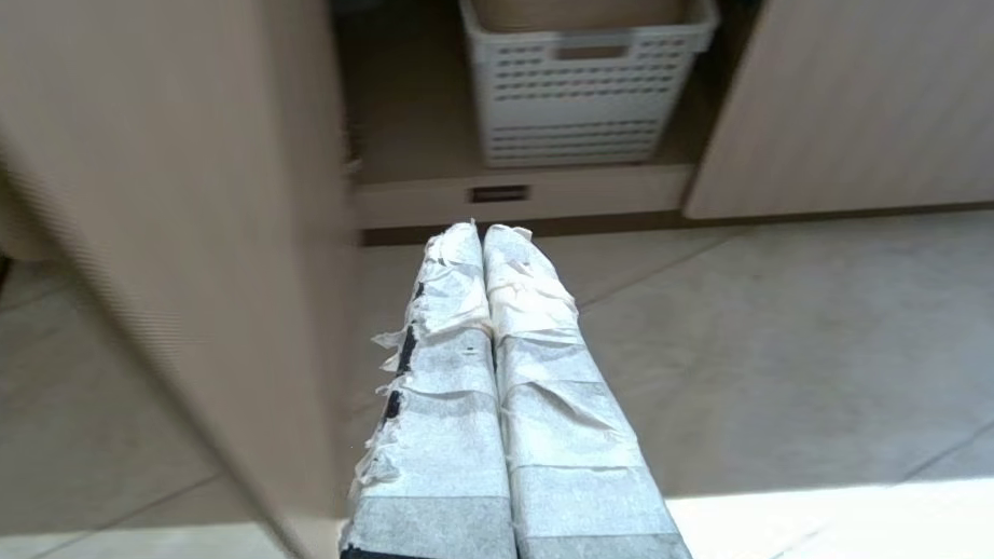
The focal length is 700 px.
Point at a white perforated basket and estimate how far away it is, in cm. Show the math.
Pixel: (577, 91)
Endpoints: (474, 87), (695, 55)
Size in pixels = √((695 - 474)² + (87 - 55)²) = 223 px
Actual size ≈ 23.8 cm
Distance from the camera = focal length · actual size / size in pixels = 700 · 23.8 / 223 = 74.7 cm
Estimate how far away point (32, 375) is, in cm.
83.8
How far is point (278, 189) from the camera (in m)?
0.491
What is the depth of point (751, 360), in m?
0.810
